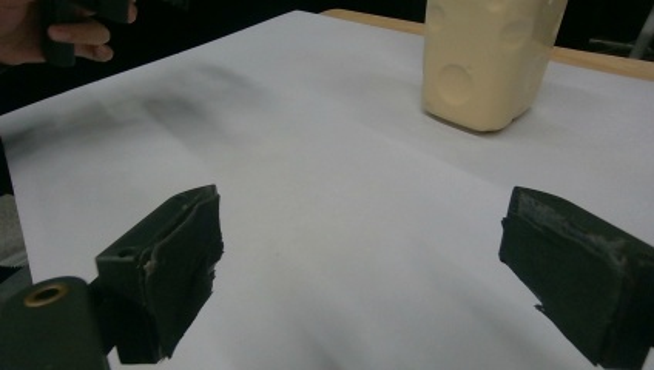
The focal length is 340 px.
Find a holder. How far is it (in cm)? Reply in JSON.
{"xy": [488, 63], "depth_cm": 24.0}
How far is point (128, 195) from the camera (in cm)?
28.5
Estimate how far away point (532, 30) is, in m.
0.227
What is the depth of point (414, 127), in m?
0.306
